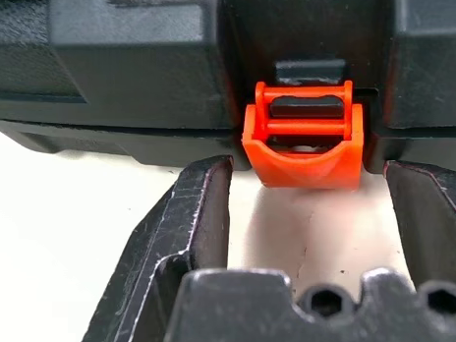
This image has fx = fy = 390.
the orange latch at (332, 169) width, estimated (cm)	2.7
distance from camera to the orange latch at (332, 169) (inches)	3.8
